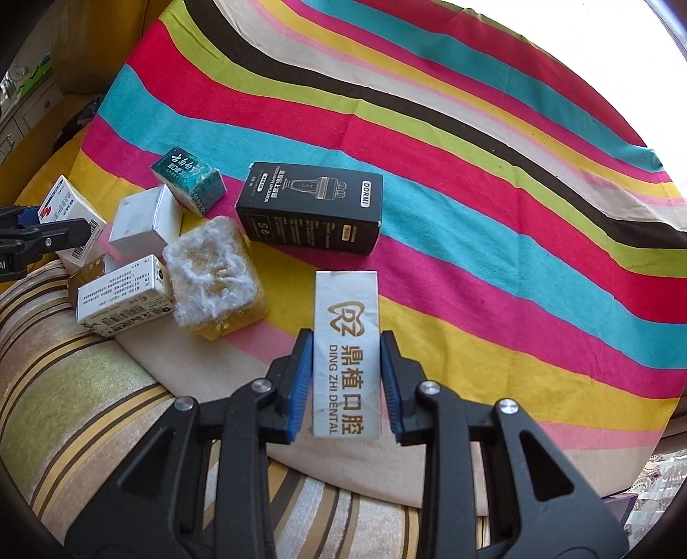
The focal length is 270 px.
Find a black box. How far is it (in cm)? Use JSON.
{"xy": [330, 208], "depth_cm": 14.0}
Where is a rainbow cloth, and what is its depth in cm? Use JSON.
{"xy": [528, 259], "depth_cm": 19.0}
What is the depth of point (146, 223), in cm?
13.0
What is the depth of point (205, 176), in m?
0.156
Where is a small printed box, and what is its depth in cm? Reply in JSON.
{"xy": [194, 183], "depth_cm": 15.4}
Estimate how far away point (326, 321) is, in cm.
11.3
